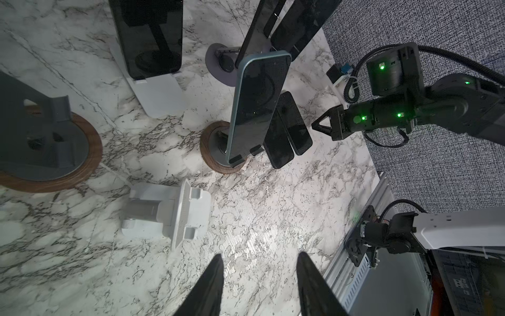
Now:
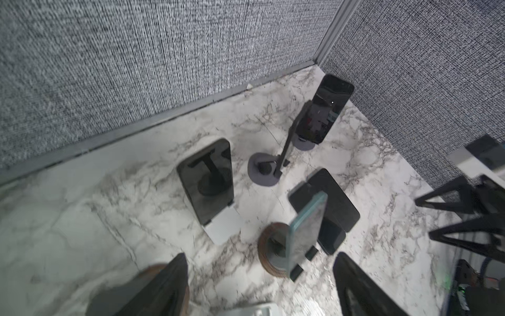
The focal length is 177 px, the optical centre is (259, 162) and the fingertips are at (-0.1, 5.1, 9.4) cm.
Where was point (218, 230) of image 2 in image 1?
[151, 96]
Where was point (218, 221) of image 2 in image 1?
[154, 83]
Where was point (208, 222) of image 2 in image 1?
[140, 78]
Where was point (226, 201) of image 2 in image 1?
[169, 67]
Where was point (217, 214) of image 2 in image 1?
[154, 76]
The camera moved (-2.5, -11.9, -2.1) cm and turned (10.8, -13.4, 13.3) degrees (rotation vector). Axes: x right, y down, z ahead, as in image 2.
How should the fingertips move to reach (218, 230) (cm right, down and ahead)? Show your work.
Match in image 1: (151, 96)
Lens distortion: small, but non-square pixels can throw off triangulation
Depth: about 33.0 cm
Right of the camera: about -7.8 cm
Down from the camera: about 12.0 cm
From the fingertips = (right, down, depth) - fingertips = (-7.8, 12.0, 33.0) - (-0.1, 5.1, 9.4) = (-7.7, 6.9, 23.6) cm
Would closing now pinch that exact spot? no
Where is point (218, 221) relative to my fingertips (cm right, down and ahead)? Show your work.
Match in image 1: (154, 83)
Lens distortion: small, but non-square pixels can throw off triangulation
Depth: about 33.7 cm
Right of the camera: about -7.8 cm
Down from the camera: about 10.6 cm
From the fingertips = (right, down, depth) - fingertips = (-7.8, 10.6, 33.7) - (-0.1, 5.1, 9.4) = (-7.7, 5.5, 24.3) cm
Would closing now pinch that exact spot? no
